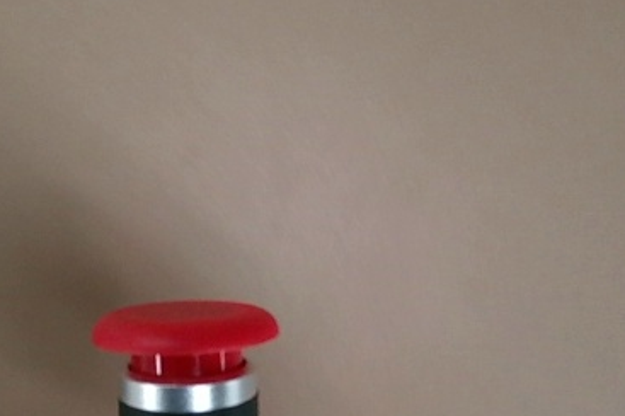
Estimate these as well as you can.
Prompt: Looking at this photo, what's the depth of the red button, in inches?
Response: 5.3

Prompt: What's the real length of the red button, longest dimension, in inches?
Response: 1.5

